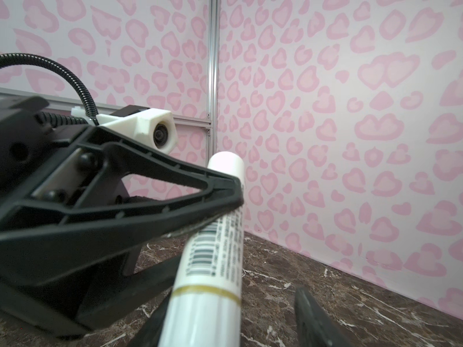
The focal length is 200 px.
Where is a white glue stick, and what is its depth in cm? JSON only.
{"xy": [202, 316], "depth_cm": 5.7}
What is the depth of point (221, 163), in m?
0.113
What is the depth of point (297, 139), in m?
0.639
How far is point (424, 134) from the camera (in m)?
0.445
